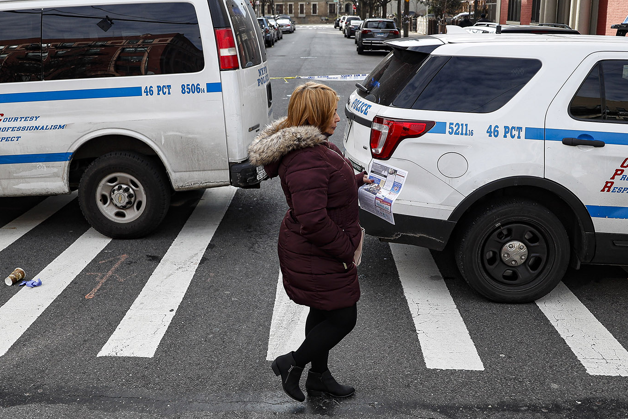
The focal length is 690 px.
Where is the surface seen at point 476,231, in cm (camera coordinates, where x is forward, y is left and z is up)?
(518, -119, -16)

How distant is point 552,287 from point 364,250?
184 cm

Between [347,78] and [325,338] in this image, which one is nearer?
[325,338]

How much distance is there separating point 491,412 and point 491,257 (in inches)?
63.1

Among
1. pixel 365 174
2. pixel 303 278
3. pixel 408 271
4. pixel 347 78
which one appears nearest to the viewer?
pixel 303 278

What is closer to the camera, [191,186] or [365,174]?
[365,174]

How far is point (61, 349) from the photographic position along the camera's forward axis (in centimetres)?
463

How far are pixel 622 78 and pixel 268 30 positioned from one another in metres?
38.9

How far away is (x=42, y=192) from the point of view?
6785 mm

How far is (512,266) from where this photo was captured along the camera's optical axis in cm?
532

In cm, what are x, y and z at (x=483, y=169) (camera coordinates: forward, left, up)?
(505, -122, 29)

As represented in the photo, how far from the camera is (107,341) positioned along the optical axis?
4.75 m

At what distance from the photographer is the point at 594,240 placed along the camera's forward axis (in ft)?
17.3

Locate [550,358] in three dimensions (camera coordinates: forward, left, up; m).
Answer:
(4.58, -1.52, -0.95)

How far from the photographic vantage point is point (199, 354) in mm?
4559

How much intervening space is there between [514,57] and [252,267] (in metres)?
2.80

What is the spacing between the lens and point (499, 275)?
5.35 meters

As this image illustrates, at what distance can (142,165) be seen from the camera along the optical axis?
6601 millimetres

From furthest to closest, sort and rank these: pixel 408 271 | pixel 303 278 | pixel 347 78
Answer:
pixel 347 78 → pixel 408 271 → pixel 303 278

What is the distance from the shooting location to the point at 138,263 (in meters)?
6.26

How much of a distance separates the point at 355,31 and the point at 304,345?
48430 mm

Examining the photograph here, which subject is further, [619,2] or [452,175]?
[619,2]

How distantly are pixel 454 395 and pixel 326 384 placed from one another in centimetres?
76
